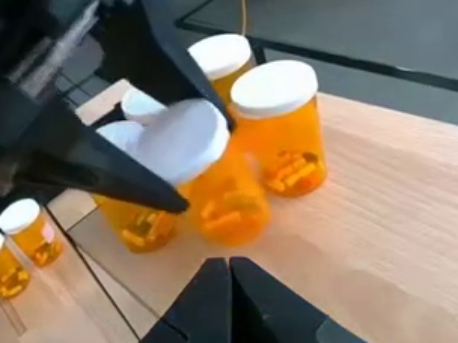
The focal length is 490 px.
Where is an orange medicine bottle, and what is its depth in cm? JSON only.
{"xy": [226, 200], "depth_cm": 25.4}
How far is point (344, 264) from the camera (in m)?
0.23
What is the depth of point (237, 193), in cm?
25.2
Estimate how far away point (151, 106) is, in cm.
27.8
